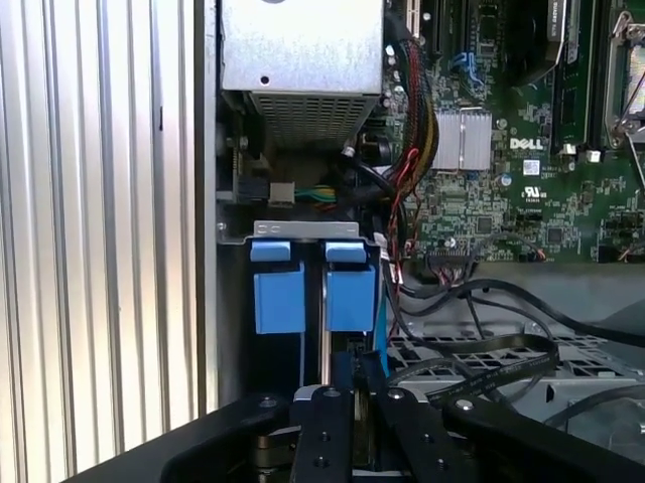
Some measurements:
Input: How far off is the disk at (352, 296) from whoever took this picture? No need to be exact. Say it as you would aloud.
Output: seventeen centimetres
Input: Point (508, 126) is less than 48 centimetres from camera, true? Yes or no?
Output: yes
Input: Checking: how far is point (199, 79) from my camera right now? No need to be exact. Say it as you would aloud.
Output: fifteen centimetres
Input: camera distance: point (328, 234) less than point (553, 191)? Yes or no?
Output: yes
